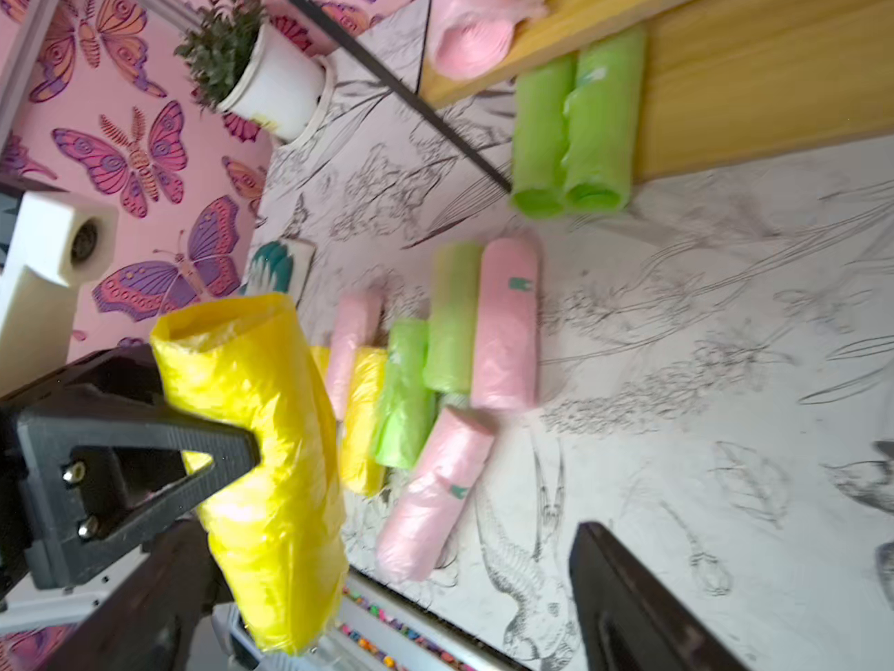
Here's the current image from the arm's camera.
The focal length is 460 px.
On screen, must the lime green roll seen at [405, 401] move down or up to reach the pink roll seen at [423, 518]? Format: JSON
=> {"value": "down"}
Which direction, right or left, takes the gripper closer to the pink roll seen at [423, 518]? Format: JSON
=> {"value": "right"}
If the goal is clearance from the lime green roll seen at [405, 401], is the correct sideways move for the gripper right or left? Format: JSON
=> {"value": "left"}
